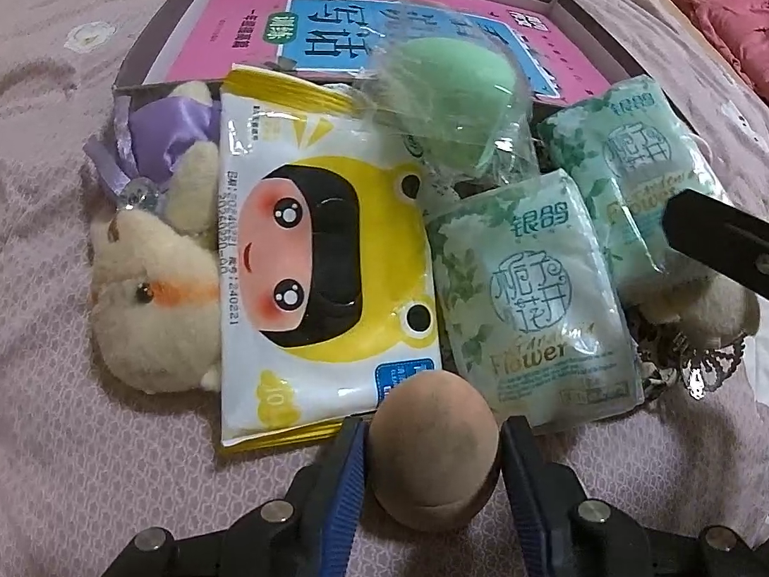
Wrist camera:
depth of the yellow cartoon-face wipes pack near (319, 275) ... 11.8 centimetres
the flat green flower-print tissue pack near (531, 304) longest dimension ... 7.5 centimetres
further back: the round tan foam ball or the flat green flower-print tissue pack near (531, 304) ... the flat green flower-print tissue pack
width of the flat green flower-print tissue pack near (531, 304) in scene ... 5.2 centimetres
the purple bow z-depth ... 10.3 centimetres
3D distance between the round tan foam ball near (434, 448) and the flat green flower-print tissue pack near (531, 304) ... 5.1 centimetres
